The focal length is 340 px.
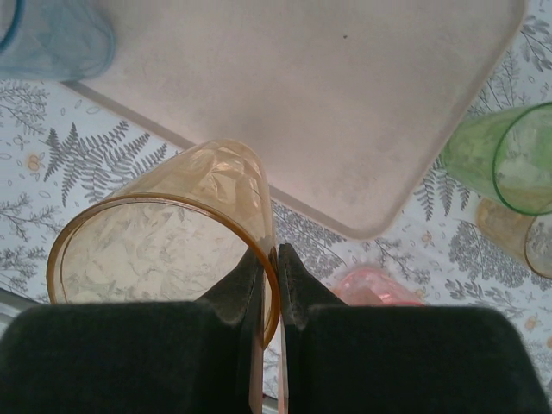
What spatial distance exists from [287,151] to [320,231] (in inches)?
3.43

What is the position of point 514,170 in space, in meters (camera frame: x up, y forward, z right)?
(0.029, 0.272, 0.191)

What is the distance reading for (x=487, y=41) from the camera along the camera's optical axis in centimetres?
30.4

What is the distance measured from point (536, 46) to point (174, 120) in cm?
33.9

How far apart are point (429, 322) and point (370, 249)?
0.327 m

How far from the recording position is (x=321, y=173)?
0.323m

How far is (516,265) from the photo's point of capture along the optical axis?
1.206 ft

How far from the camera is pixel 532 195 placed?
0.265 m

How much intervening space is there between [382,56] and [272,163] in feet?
0.449

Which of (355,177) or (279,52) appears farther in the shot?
(355,177)

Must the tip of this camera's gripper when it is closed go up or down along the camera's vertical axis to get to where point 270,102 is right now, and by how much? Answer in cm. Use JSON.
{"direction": "up", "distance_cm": 11.2}

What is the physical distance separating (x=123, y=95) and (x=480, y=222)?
36.1 cm

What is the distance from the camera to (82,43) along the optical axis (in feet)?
0.728

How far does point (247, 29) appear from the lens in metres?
0.288

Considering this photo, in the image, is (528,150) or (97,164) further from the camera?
(97,164)

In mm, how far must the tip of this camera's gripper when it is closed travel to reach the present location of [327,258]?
209

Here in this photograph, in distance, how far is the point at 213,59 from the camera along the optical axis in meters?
0.291

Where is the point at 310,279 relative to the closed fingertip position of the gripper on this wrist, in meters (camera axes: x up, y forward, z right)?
(-0.002, -0.051, 0.011)

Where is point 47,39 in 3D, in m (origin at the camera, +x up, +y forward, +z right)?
(0.090, 0.182, -0.125)

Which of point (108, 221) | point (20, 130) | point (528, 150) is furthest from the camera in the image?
point (20, 130)

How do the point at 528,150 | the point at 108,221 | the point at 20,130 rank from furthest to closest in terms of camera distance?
the point at 20,130 → the point at 528,150 → the point at 108,221

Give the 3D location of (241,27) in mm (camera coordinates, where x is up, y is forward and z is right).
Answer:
(152, 287, -30)

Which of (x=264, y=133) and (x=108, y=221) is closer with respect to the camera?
(x=108, y=221)

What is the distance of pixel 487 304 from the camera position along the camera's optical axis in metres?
0.376

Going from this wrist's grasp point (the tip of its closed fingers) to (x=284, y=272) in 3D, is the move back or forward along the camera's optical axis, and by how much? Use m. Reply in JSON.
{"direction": "back", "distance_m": 0.044}

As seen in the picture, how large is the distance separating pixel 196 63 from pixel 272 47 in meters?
0.067

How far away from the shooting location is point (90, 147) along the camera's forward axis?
0.305 m
